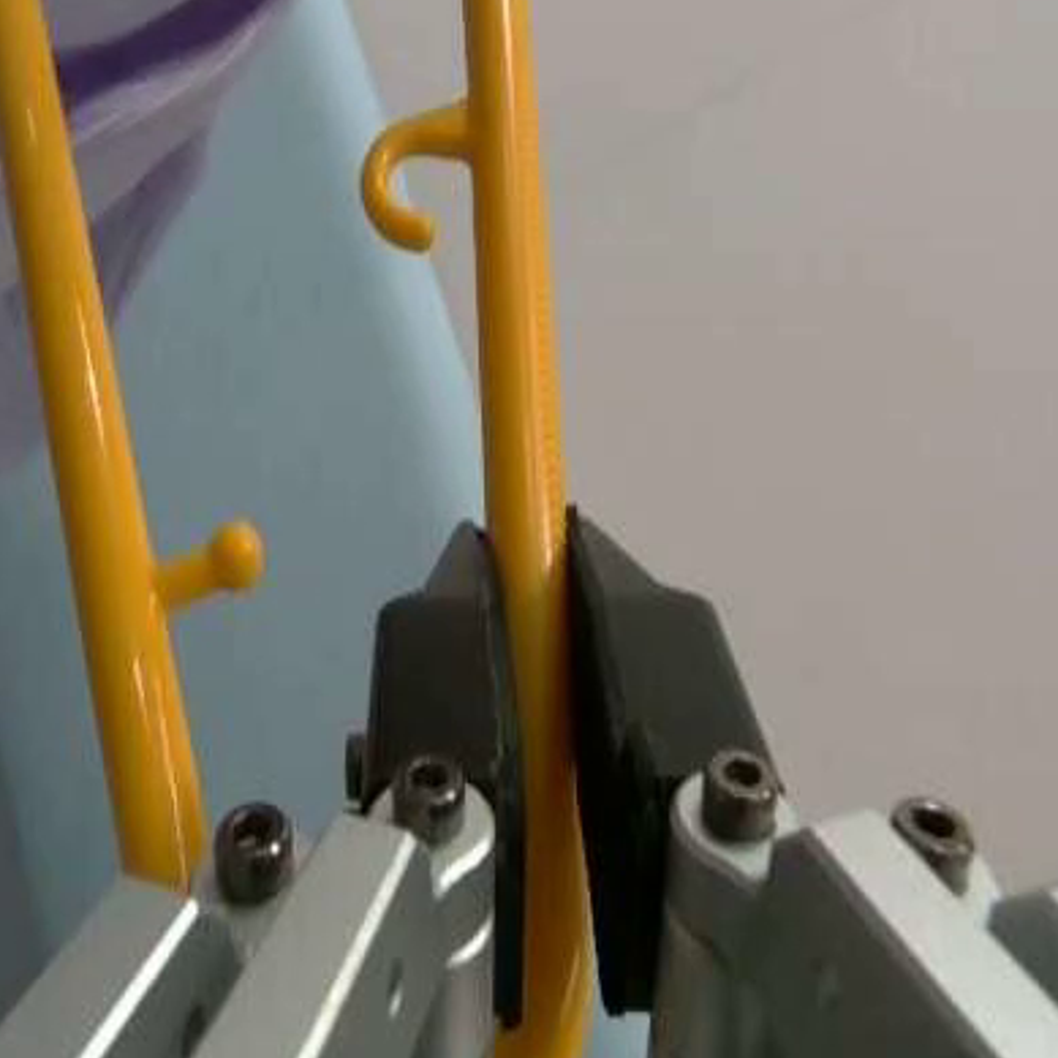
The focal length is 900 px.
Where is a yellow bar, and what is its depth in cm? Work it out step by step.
Position in the image: (145, 743)
Edge pixels: (48, 416), (120, 402)
Size in pixels = sqrt((120 - 48)^2 + (416 - 402)^2) = 73 px
Physical size: about 1.0 cm
Distance = focal length * physical size / size in pixels = 900 * 1.0 / 73 = 12.3 cm
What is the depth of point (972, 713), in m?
0.627
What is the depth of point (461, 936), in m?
0.087
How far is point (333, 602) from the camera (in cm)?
61.1
